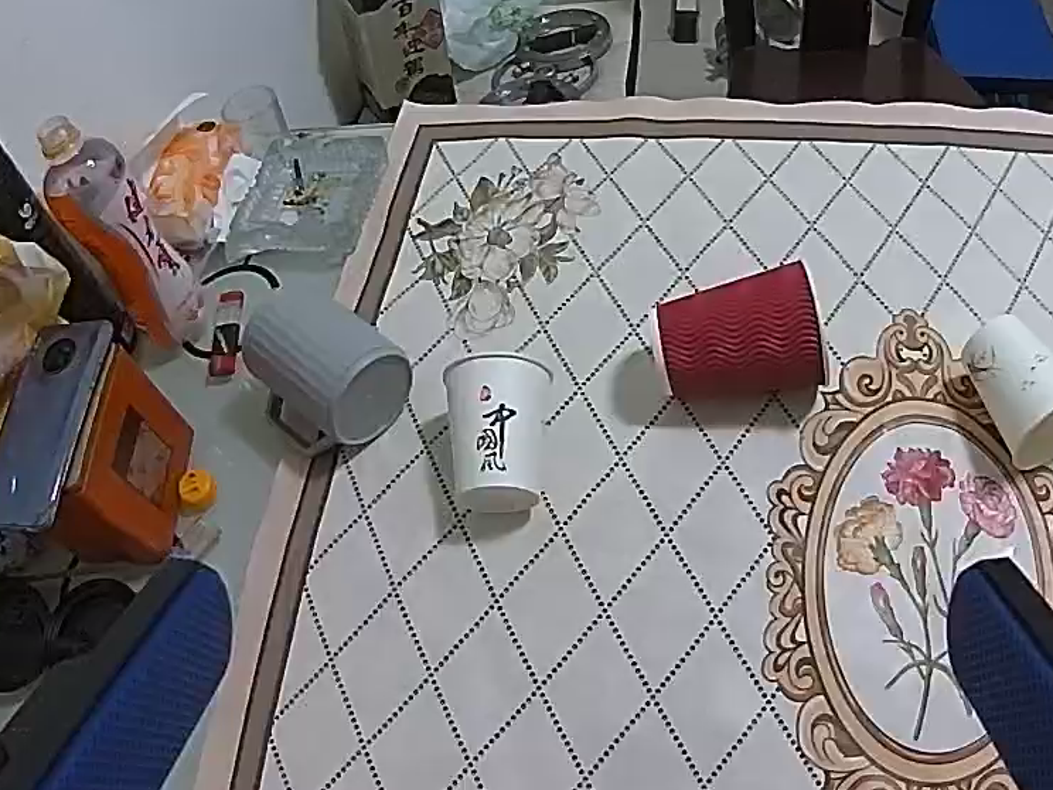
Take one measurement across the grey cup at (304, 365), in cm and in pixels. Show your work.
True size: about 12.2 cm
Endpoints: (245, 331), (394, 418)
Size in the image = sqrt((394 - 245)^2 + (418 - 331)^2) = 173 px
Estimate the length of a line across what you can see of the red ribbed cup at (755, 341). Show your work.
True size: about 10.5 cm
Endpoints: (662, 370), (819, 322)
Size in the image = sqrt((819 - 662)^2 + (370 - 322)^2) = 164 px
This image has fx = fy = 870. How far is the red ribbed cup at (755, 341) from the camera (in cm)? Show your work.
Distance from the camera = focal length * true size / size in the image = 870 * 10.5 / 164 = 55.7 cm
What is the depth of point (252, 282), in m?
0.708
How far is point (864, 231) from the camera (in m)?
0.670
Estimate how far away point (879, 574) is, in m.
0.501
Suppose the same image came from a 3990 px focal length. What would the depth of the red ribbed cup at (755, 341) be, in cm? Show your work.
Distance from the camera = focal length * true size / size in the image = 3990 * 10.5 / 164 = 255.5 cm
